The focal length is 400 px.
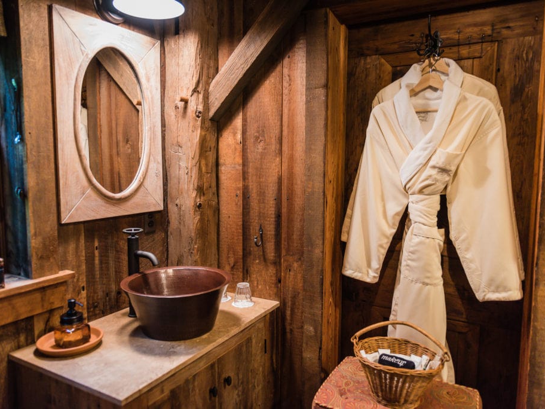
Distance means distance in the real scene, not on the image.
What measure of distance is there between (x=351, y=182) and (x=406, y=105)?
1.40 feet

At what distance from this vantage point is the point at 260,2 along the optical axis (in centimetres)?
170

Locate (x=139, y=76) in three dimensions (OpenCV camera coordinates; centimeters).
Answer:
(-54, -52, 161)

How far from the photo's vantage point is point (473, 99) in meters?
1.44

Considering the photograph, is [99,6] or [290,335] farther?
[290,335]

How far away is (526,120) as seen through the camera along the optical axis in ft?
4.90

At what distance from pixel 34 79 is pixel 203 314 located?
0.91 meters

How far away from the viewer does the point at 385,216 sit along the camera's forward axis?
1.64 m

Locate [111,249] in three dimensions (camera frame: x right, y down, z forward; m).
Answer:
(-0.64, 0.18, 1.58)

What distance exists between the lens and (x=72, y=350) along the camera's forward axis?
1.20 m

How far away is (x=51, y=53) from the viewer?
1285 millimetres

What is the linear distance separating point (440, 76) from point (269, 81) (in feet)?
2.24

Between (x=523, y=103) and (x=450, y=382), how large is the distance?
3.50 feet

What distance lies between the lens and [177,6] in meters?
1.35

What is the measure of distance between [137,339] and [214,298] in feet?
0.96

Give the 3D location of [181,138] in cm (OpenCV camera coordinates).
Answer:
(-40, -29, 175)

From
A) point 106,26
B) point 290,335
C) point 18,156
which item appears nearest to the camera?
point 18,156

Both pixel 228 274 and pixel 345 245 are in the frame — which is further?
pixel 345 245

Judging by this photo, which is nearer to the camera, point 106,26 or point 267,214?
point 106,26

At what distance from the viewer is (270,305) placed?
5.54 feet

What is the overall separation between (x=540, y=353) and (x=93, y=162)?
5.32ft

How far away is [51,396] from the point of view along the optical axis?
1.17m

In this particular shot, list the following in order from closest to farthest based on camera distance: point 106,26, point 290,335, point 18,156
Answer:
1. point 18,156
2. point 106,26
3. point 290,335
